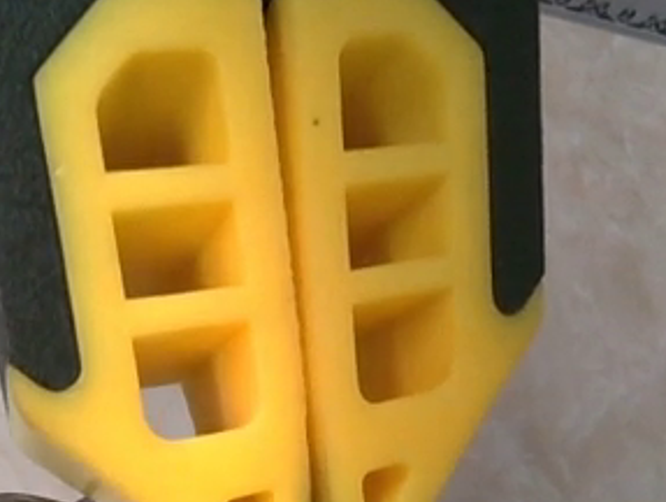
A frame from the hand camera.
[request] Pixel <230, 189> from pixel <572, 305>, distance?
[A] 0.340 meters
[B] 0.494 meters
[reply] [B] 0.494 meters
[request] Depth estimate for pixel <230, 189>, please.
[A] 0.249 meters
[B] 0.142 meters
[C] 0.081 meters
[D] 0.436 meters
[reply] [C] 0.081 meters
[request] farther from camera: pixel <365, 168> or pixel <595, 277>?
[A] pixel <365, 168>
[B] pixel <595, 277>
[reply] [B] pixel <595, 277>
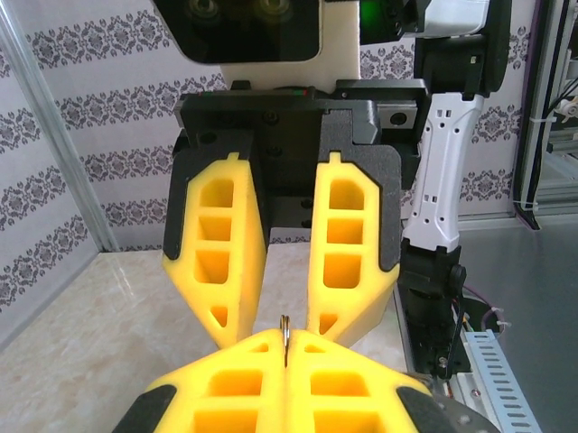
[request] Pixel <254, 85> from pixel <51, 201>, distance?
[A] 0.859 meters
[B] 0.409 meters
[C] 0.195 meters
[reply] [A] 0.859 meters
[request] Depth estimate for pixel <405, 87>, please.
[A] 0.080 meters
[B] 0.048 meters
[C] 0.029 meters
[D] 0.131 meters
[reply] [D] 0.131 meters
[request] farther from camera: pixel <575, 320> or pixel <515, 186>?
[A] pixel <515, 186>
[B] pixel <575, 320>
[reply] [A] pixel <515, 186>
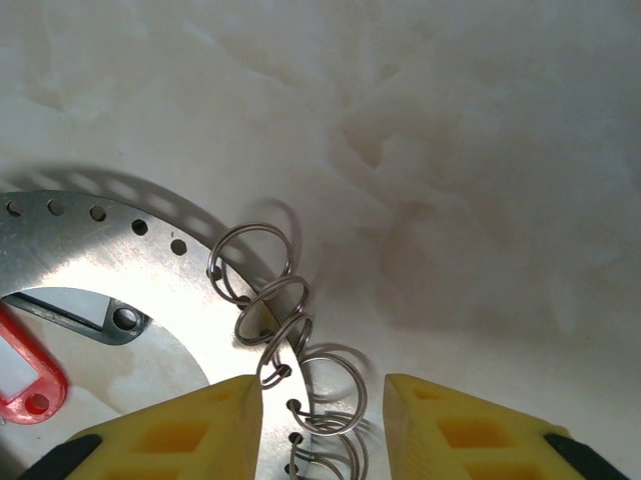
[request] Pixel <486, 338> from pixel <20, 36>, distance?
[A] 0.068 meters
[B] 0.149 meters
[reply] [B] 0.149 meters
[request] Depth estimate for pixel <302, 146>, please.
[A] 0.183 meters
[B] 0.102 meters
[reply] [B] 0.102 meters
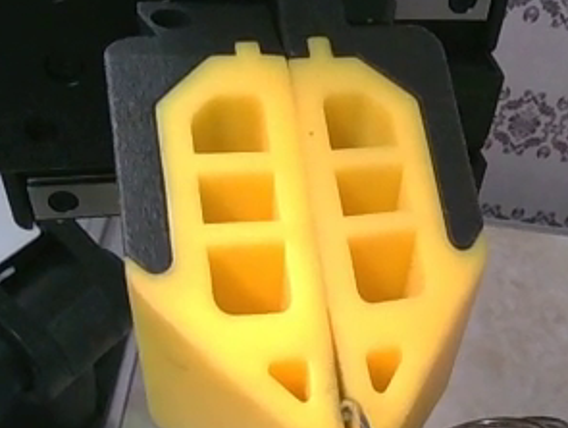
[request] Pixel <178, 103> from pixel <158, 187>, distance?
[reply] 0.014 meters
[request] Depth estimate for pixel <158, 187>, please.
[A] 0.706 meters
[B] 0.107 meters
[C] 0.377 meters
[D] 0.201 meters
[reply] [B] 0.107 meters
